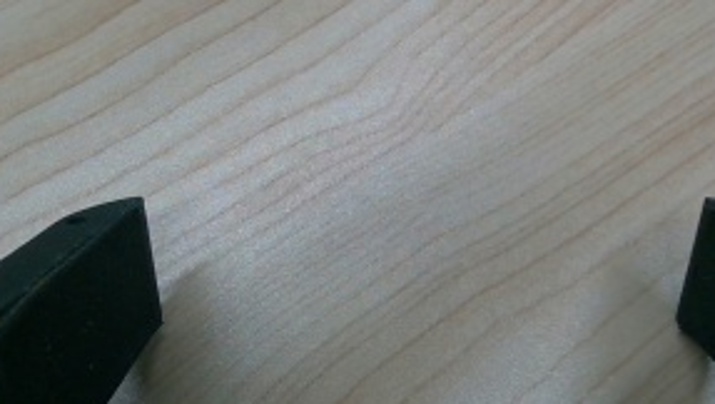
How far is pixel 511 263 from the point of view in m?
0.100

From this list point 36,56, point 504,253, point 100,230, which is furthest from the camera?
point 36,56

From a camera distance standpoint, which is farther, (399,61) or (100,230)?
(399,61)

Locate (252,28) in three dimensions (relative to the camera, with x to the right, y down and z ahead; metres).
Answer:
(-0.024, -0.039, 0.125)

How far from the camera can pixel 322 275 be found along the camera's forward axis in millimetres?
100

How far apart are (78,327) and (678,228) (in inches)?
4.09

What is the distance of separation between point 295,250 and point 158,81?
0.166ft

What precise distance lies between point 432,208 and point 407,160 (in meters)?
0.011

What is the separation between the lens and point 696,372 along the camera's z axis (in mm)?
91

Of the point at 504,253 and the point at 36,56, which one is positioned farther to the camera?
the point at 36,56

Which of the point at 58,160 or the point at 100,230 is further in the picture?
the point at 58,160

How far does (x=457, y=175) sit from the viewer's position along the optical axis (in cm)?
10.8

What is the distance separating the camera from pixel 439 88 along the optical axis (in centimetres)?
11.7

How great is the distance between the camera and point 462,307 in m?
0.097

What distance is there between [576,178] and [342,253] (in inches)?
1.94

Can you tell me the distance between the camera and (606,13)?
0.412ft

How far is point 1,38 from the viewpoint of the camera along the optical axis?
4.95 inches

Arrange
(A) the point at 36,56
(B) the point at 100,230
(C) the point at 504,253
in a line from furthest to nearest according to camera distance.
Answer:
1. (A) the point at 36,56
2. (C) the point at 504,253
3. (B) the point at 100,230

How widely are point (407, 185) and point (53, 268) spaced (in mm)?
64

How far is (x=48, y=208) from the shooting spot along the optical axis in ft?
0.352

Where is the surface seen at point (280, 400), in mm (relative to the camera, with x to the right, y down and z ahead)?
(-13, 34, 91)

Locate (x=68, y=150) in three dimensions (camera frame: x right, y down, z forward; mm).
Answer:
(-59, -10, 113)

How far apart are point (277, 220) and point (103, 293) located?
0.038 metres
